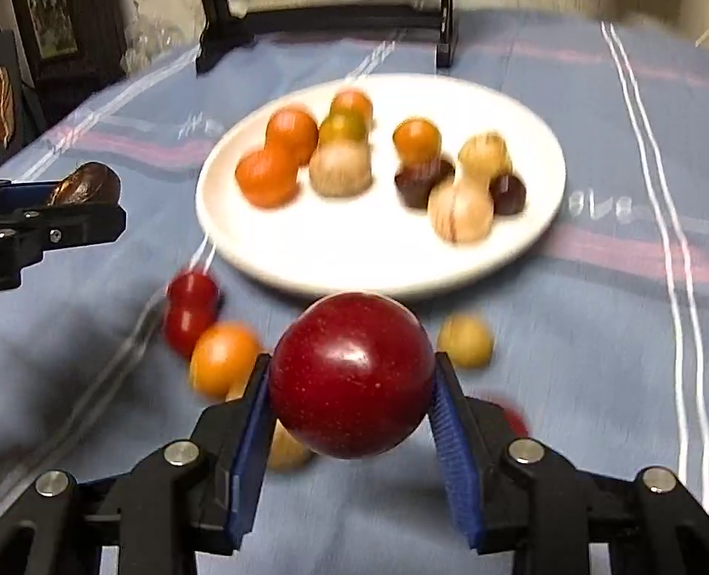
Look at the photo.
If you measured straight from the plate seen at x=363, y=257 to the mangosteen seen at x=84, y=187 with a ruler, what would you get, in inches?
about 6.4 inches

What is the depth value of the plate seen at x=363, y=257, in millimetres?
about 275 millimetres

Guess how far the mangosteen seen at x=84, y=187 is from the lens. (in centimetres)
about 17.7 centimetres

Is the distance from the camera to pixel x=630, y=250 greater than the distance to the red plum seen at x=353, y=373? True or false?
true

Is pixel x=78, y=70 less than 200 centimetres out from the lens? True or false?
true

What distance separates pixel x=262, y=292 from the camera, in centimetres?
about 27.0 centimetres

